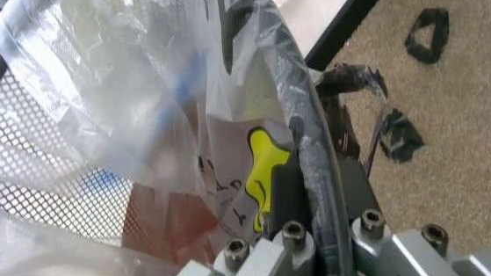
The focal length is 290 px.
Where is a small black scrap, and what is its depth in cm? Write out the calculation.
Position in the image: (437, 15)
Edge pixels: (412, 26), (446, 41)
Size in the image = √((446 - 412)² + (41 - 26)²) = 37 px
Physical size ≈ 5.5 cm
Distance from the camera = focal length × physical size / size in the image = 290 × 5.5 / 37 = 43.1 cm
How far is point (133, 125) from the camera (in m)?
0.188
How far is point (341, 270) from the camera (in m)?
0.088
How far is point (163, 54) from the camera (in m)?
0.162
